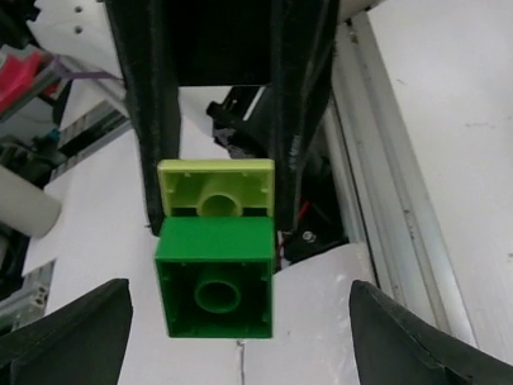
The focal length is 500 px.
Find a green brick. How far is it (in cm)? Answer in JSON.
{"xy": [214, 261], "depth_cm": 12.9}
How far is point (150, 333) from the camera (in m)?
0.592
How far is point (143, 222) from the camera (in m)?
0.711
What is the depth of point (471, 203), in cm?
43.0
